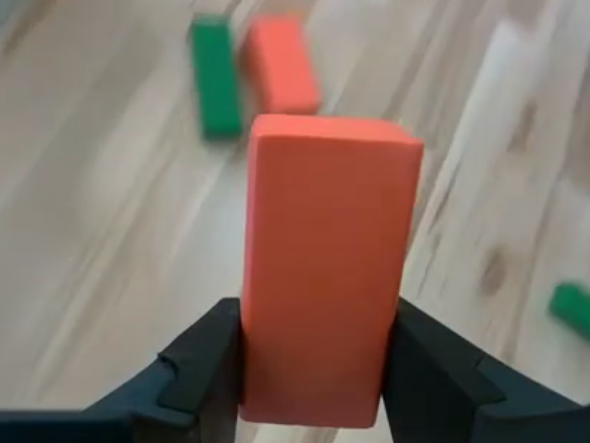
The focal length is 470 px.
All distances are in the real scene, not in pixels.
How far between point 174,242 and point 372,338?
18.7 centimetres

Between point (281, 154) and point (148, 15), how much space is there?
0.25 m

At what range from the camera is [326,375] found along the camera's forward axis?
0.09m

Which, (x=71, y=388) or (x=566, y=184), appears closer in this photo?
(x=71, y=388)

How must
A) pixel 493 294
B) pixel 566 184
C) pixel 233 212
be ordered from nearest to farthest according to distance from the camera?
pixel 233 212 < pixel 493 294 < pixel 566 184

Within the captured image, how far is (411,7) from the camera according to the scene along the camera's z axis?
358 millimetres

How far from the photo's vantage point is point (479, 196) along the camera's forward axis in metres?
0.34

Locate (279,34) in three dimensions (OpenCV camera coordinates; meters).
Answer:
(-0.009, -0.111, 0.281)

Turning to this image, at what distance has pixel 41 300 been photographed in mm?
227

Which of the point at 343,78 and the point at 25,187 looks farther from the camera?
the point at 343,78

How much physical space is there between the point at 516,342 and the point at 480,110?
0.549 ft

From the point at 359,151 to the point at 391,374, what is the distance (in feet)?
0.14

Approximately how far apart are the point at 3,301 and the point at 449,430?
226 mm

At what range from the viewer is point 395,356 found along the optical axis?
0.09m

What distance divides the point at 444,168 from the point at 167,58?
198 mm

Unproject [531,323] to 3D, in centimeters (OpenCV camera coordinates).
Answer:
(16.1, 7.0, 32.7)

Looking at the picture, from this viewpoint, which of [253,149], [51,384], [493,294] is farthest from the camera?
[493,294]

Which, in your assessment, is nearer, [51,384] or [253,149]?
[253,149]

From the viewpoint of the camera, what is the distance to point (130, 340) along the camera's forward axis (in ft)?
0.78

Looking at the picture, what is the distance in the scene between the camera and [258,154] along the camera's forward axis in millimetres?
80

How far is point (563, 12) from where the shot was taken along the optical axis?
413 mm

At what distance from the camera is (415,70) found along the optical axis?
34.6 cm

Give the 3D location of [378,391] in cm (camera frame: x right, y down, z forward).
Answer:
(1.6, 3.4, 9.3)
